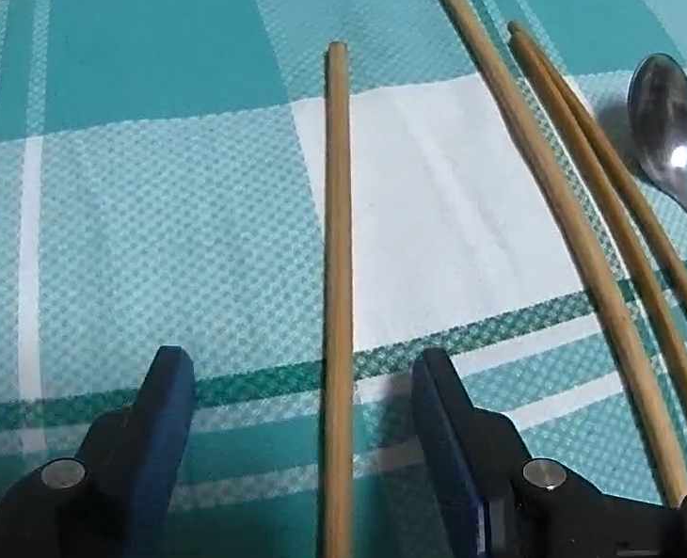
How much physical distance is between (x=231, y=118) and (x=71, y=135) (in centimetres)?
4.6

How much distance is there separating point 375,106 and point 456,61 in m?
0.04

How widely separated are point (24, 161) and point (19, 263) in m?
0.03

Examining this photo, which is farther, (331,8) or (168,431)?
(331,8)

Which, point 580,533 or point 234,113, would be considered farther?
point 234,113

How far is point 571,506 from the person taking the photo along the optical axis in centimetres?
7.6

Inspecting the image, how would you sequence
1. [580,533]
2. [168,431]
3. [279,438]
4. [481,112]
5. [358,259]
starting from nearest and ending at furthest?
1. [580,533]
2. [168,431]
3. [279,438]
4. [358,259]
5. [481,112]

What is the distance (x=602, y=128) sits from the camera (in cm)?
17.4

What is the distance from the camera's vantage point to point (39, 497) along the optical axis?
0.07 meters

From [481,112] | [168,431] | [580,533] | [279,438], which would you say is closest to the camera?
[580,533]

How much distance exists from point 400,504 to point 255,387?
0.135 feet

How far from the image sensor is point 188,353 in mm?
127

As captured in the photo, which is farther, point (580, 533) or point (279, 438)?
point (279, 438)

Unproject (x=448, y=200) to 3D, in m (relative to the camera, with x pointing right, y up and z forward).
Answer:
(0.028, 0.020, 0.152)

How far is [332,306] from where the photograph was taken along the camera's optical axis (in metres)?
0.14

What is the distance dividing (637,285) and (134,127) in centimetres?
14.8

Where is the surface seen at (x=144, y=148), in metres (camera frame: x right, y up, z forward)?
(-0.054, 0.035, 0.148)

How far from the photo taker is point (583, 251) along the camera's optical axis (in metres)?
0.15

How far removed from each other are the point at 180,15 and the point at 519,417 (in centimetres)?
15.7

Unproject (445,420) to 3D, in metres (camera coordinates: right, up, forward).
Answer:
(0.018, -0.025, 0.099)

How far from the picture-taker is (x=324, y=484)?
11.9 centimetres

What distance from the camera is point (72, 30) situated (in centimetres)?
16.3

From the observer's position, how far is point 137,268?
134 mm
